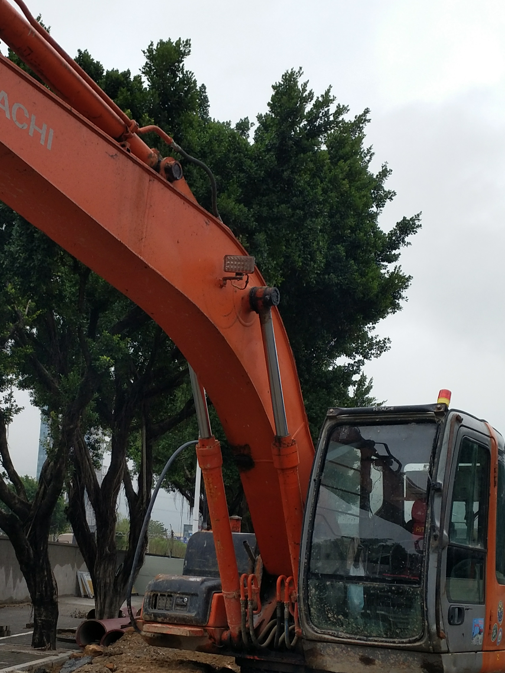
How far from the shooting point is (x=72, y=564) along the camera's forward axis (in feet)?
140

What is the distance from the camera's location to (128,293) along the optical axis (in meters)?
6.36

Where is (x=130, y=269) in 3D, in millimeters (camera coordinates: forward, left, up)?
(6022, 696, 377)

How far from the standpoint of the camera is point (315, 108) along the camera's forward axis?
17293 mm

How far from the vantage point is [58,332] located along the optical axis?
18.2 metres

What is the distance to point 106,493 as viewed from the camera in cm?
1965

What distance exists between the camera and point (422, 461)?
264 inches

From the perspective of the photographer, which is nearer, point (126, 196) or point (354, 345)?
point (126, 196)

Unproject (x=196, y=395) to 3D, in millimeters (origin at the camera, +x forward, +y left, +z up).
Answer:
(7059, 373, -394)

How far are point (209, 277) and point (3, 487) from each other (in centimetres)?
1235

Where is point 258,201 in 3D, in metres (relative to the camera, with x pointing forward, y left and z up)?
(16.79, -0.07, 2.08)

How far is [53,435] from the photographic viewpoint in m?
18.6

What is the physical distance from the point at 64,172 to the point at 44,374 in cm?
1264

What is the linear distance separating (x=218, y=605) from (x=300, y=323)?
1142 cm

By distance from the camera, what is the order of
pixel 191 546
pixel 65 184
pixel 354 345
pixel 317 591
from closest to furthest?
pixel 65 184, pixel 317 591, pixel 191 546, pixel 354 345

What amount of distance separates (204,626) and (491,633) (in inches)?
76.9

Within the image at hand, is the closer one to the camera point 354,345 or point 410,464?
point 410,464

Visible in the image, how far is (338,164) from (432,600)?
13.5m

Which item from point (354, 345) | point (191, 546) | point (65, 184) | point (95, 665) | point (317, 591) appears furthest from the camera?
point (354, 345)

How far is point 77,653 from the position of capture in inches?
510

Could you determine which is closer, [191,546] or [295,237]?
[191,546]

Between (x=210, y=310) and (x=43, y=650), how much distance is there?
12722mm

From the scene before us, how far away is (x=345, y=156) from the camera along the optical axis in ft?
64.4
